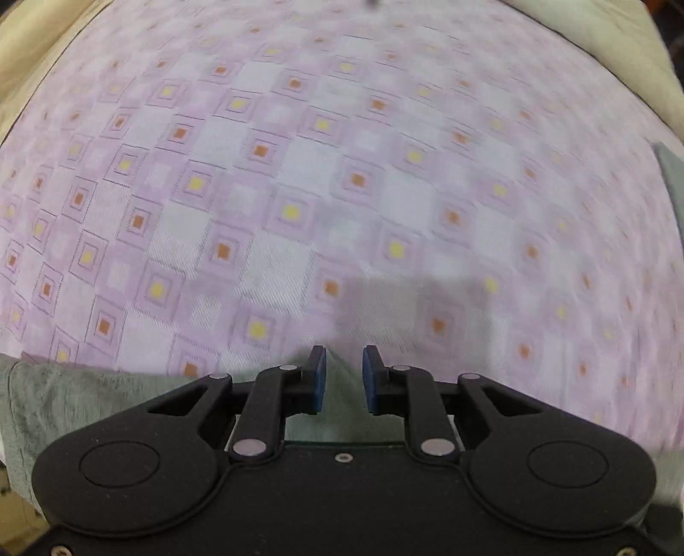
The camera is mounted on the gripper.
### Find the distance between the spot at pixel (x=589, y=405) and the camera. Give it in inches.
It's roughly 7.1 in from the lens.

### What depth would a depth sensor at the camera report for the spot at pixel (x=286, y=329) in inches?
6.7 in.

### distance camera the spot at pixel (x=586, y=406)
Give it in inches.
7.1 in, roughly.

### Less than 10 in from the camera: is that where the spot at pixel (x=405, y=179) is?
Yep.

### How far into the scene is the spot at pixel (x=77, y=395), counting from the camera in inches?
Roughly 5.8 in.

